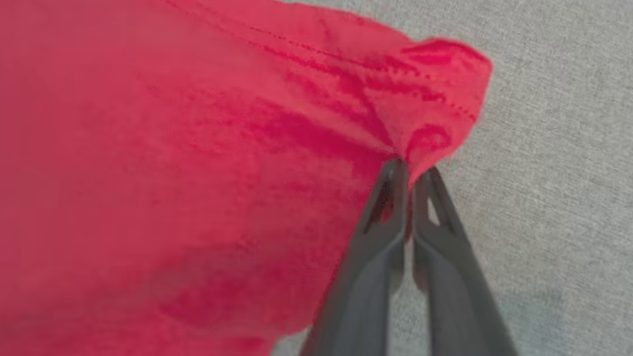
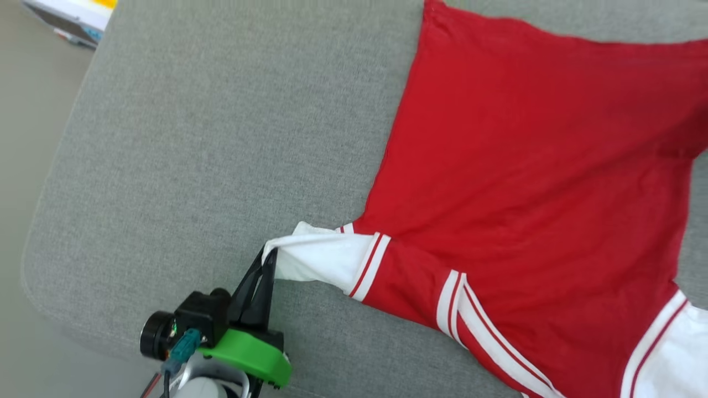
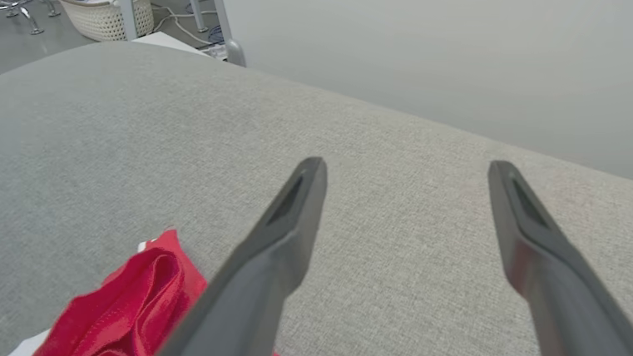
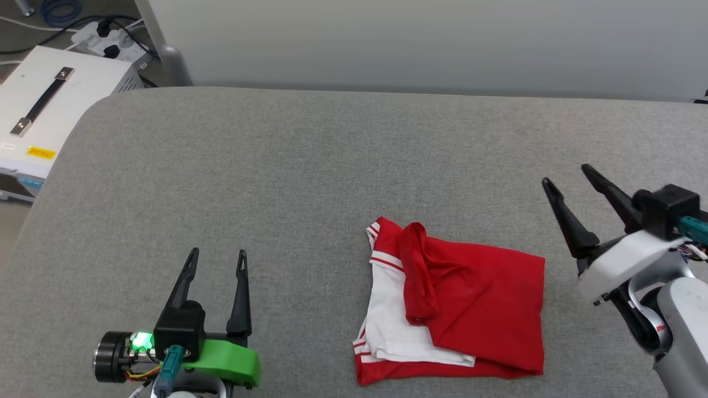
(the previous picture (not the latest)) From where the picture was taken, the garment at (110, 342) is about eight inches away.
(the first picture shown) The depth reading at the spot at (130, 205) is seven inches.
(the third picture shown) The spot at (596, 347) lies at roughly two inches from the camera.
